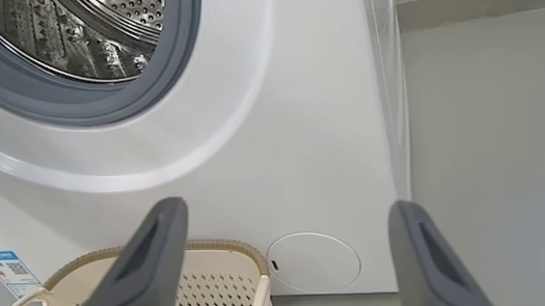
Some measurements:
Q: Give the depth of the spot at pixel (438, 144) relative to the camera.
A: 78.6 cm.
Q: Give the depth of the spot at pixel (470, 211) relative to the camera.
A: 65.9 cm.
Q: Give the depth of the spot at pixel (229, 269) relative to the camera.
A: 57.1 cm.
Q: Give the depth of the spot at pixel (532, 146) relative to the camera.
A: 72.4 cm.
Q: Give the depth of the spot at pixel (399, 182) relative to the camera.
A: 48.6 cm.
